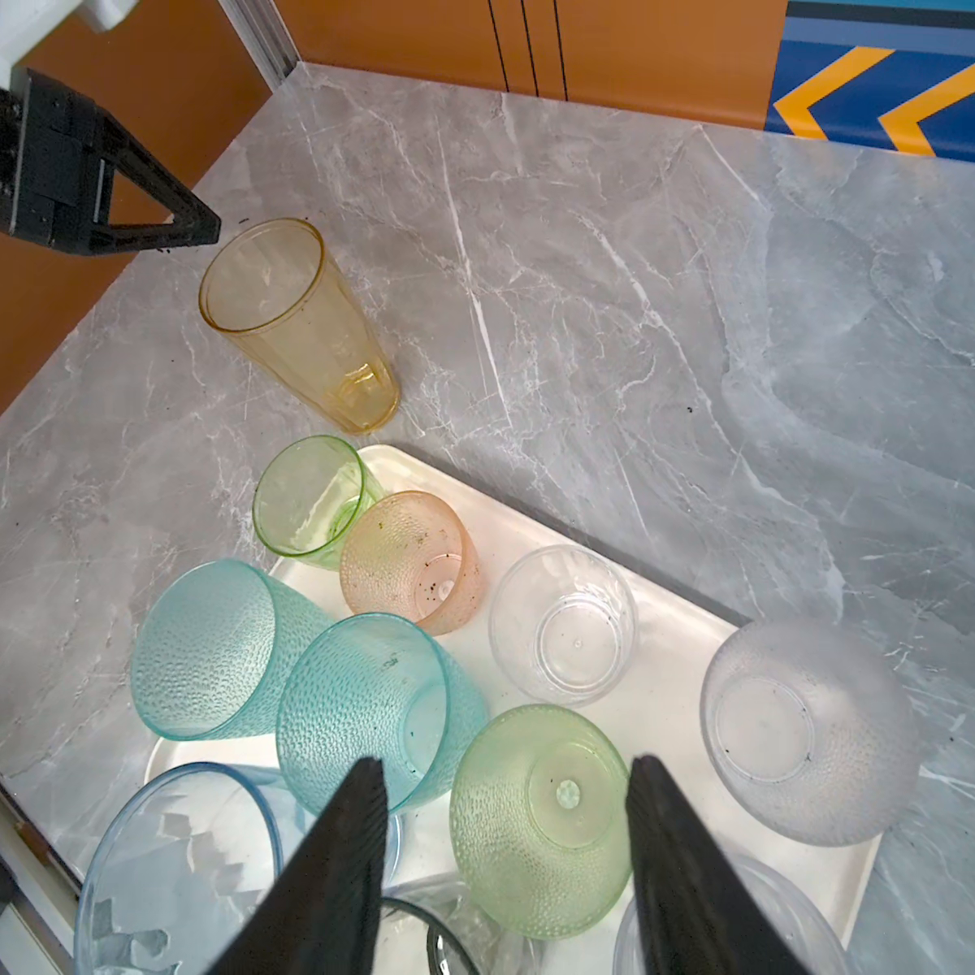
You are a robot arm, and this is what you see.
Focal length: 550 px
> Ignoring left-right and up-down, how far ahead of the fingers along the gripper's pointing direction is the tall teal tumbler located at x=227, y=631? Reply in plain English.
The tall teal tumbler located at x=227, y=631 is 14.4 cm ahead.
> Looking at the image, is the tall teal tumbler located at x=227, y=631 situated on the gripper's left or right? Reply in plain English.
From what I can see, left.
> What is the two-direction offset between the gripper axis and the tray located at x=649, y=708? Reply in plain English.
To center the tray located at x=649, y=708 on the tool axis, the gripper moves 8.0 cm to the right and 16.9 cm down.
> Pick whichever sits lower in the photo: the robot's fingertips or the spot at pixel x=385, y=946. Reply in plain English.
The spot at pixel x=385, y=946 is lower in the photo.
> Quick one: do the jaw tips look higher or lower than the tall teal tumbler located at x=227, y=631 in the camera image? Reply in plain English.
In the camera image, the jaw tips appear lower than the tall teal tumbler located at x=227, y=631.
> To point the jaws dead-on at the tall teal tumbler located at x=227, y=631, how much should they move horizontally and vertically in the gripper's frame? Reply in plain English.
The in-plane displacement from the gripper axis to the tall teal tumbler located at x=227, y=631 amounts to 13.6 cm to the left and 9.7 cm down.
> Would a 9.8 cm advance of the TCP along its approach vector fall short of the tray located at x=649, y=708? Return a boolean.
True
